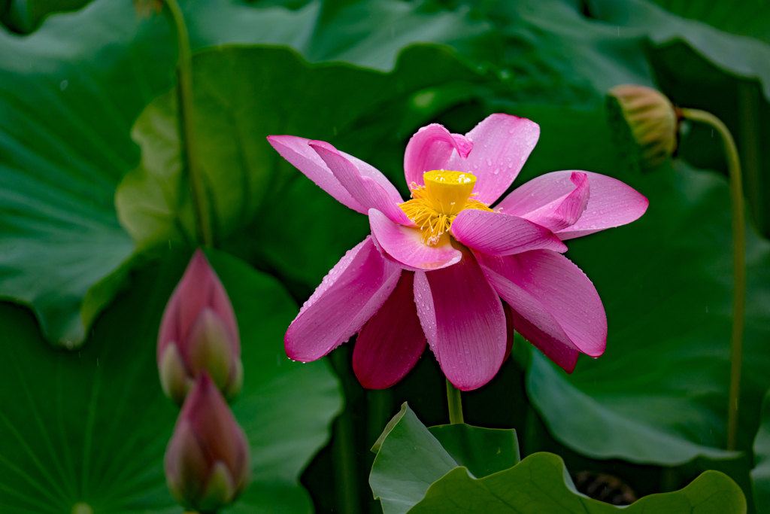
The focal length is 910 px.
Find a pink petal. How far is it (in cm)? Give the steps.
Location: (596, 211)
Endpoints: (505, 197), (647, 205)
Apparent size = sqrt((647 - 505)^2 + (205 - 197)^2) = 142 px
Actual size: about 7.7 cm
Distance = focal length * actual size / apparent size = 910 * 7.7 / 142 = 49.3 cm
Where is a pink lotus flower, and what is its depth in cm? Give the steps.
Location: (458, 256)
Endpoints: (289, 326), (643, 213)
Apparent size = sqrt((643 - 289)^2 + (326 - 213)^2) = 372 px
Actual size: about 19.9 cm
Distance = focal length * actual size / apparent size = 910 * 19.9 / 372 = 48.7 cm
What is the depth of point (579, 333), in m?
0.47
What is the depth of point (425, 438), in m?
0.55
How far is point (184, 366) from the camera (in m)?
0.47
